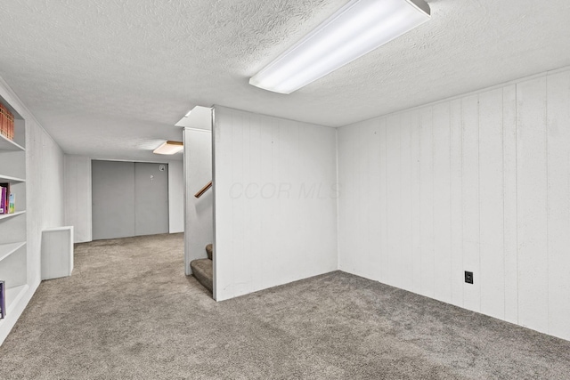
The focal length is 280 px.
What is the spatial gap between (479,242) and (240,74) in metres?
2.67

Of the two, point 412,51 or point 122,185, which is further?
point 122,185

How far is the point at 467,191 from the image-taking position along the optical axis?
106 inches

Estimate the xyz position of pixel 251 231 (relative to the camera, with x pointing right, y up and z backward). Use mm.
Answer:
(-398, -499, -3283)

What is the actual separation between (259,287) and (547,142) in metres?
3.09

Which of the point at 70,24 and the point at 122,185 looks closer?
the point at 70,24

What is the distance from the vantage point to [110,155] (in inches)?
258

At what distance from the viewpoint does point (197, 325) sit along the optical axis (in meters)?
2.45

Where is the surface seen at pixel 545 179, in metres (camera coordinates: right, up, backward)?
(2.13, 0.09, -2.25)

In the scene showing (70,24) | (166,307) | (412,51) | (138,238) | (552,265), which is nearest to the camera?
(70,24)

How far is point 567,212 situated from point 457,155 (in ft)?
3.08

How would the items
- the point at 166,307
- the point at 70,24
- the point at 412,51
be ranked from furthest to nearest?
the point at 166,307
the point at 412,51
the point at 70,24

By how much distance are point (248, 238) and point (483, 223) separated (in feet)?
7.91

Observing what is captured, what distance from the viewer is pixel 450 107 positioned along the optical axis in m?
2.82

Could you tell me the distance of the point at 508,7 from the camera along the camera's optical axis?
1414mm

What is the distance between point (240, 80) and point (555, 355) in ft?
10.3

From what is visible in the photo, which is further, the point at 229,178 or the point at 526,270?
the point at 229,178

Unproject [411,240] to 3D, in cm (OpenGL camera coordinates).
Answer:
(146, -58, -317)

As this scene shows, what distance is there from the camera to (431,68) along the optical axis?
2150mm

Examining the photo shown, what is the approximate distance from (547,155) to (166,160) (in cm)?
764

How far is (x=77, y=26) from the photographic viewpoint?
5.03 ft

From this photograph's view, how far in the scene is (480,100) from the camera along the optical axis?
8.54 ft

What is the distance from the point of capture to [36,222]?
3373 millimetres
